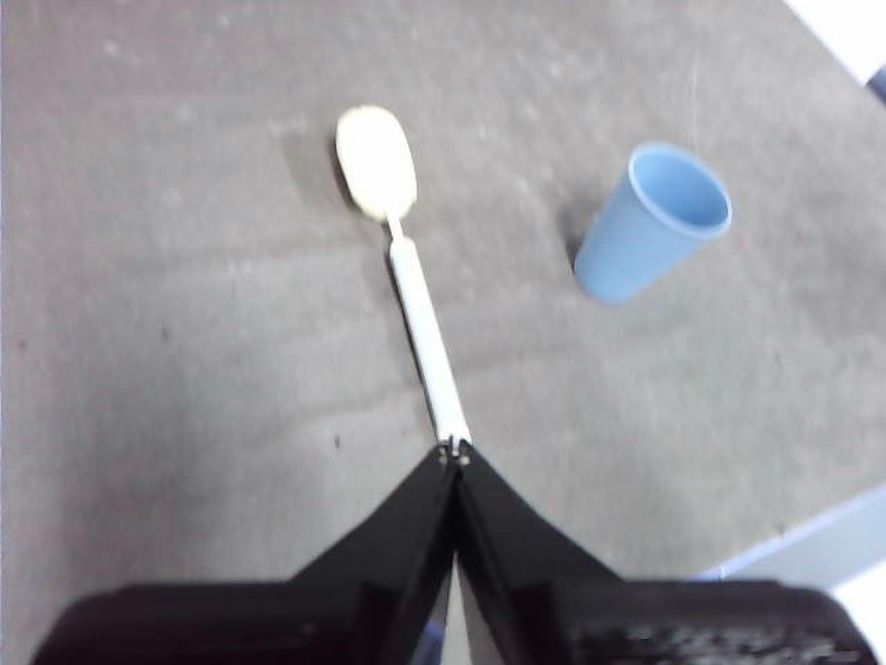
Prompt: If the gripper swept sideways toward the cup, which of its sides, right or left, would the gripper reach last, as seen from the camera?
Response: right

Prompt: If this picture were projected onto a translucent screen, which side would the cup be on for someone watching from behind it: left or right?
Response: left

